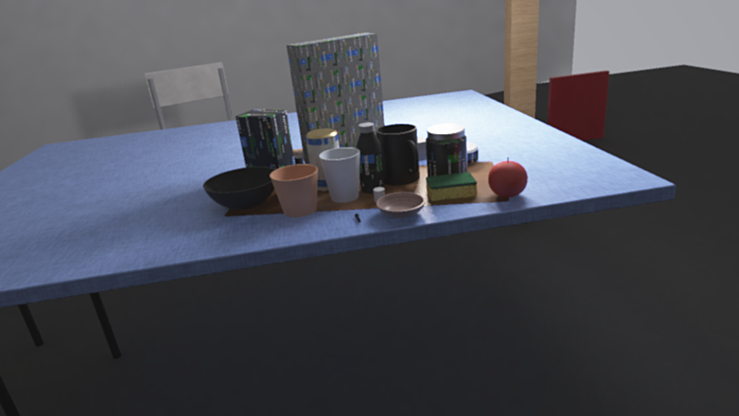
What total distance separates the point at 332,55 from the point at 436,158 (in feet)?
1.01

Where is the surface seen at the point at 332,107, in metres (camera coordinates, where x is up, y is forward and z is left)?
(0.216, 1.078, 0.079)

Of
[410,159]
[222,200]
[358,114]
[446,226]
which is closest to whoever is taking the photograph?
[446,226]

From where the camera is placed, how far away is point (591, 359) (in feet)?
5.22

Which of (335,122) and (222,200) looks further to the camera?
(335,122)

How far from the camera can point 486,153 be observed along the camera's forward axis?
1.19 m

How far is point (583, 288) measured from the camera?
1.95m

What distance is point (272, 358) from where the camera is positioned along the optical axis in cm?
174.9

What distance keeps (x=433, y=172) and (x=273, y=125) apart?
1.209 feet

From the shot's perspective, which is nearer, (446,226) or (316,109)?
(446,226)

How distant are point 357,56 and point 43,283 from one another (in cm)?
72.3

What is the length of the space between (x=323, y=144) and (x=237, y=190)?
0.22 m

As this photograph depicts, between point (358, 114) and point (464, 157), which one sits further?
point (358, 114)

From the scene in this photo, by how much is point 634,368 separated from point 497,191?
3.281ft

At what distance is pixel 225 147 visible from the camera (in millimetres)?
1468

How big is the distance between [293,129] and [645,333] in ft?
4.44

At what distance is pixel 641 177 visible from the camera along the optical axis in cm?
96.6

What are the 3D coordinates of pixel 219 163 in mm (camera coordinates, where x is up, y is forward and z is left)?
(117, 1324, 397)

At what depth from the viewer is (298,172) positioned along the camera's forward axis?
98.8 cm

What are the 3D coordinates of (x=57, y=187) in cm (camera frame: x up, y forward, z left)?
(5.1, 126.4, 78.7)

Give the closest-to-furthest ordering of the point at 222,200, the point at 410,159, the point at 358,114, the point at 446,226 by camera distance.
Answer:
the point at 446,226 < the point at 222,200 < the point at 410,159 < the point at 358,114

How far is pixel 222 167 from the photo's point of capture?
50.97 inches

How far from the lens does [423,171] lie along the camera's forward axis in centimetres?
111.8
